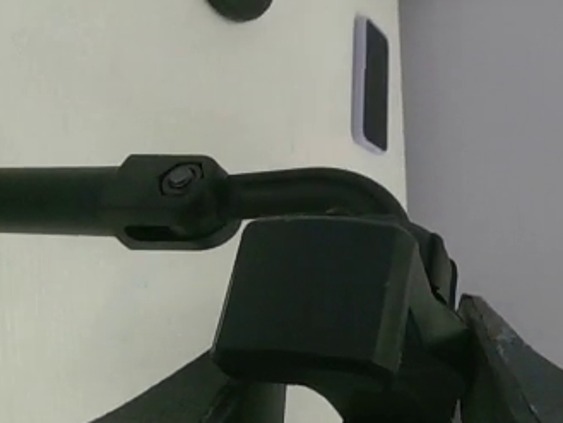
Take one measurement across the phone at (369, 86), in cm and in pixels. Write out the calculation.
Actual size ≈ 14.8 cm
Edge pixels: (369, 147), (371, 22)
Size in pixels = √((371 − 369)² + (147 − 22)²) = 125 px
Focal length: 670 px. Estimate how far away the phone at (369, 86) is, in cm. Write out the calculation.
Depth = focal length × actual size / size in pixels = 670 × 14.8 / 125 = 79.3 cm
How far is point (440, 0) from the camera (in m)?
0.921
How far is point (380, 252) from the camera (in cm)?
9.4
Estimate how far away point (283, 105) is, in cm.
60.7
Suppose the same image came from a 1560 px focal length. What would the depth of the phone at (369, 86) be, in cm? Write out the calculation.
Depth = focal length × actual size / size in pixels = 1560 × 14.8 / 125 = 184.7 cm
